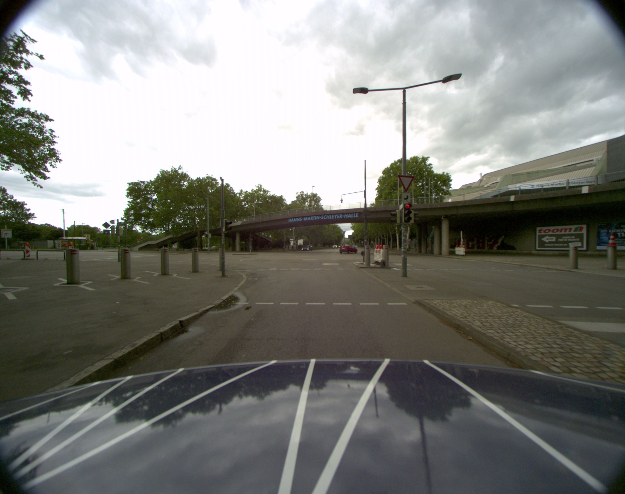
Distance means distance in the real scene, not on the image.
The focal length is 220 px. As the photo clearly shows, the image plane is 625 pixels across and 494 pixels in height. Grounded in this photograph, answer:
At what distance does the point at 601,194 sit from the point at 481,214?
9.13 meters

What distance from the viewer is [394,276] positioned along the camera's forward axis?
10.6 meters

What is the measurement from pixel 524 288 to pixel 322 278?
7.72 meters

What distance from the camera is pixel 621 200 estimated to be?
59.8ft

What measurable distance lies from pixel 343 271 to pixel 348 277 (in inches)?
76.7

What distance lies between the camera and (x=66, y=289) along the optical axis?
307 inches

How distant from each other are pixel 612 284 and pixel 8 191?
92.8m

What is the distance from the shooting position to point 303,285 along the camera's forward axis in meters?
8.92

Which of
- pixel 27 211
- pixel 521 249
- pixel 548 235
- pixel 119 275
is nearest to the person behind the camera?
pixel 119 275

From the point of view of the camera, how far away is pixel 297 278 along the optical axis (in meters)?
10.8

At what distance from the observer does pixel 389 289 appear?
782 centimetres

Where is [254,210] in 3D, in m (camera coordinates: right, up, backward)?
(-13.78, 9.01, -51.09)

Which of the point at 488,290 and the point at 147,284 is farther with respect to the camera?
the point at 147,284

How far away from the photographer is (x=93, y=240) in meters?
53.2

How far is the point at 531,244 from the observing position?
85.2 ft

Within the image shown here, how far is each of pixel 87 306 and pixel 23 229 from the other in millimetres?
73543

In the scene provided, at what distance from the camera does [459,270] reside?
1357 cm

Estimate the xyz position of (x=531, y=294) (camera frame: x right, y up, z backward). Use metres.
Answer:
(6.92, -1.42, -6.98)

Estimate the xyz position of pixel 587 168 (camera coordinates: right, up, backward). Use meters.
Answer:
(47.55, 14.08, -38.08)

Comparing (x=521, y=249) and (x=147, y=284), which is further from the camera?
(x=521, y=249)

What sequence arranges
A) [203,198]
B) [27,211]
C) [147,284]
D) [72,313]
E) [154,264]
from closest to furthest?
[72,313] → [147,284] → [154,264] → [203,198] → [27,211]

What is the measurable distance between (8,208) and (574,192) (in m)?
98.1

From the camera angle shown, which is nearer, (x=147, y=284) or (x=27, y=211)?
(x=147, y=284)
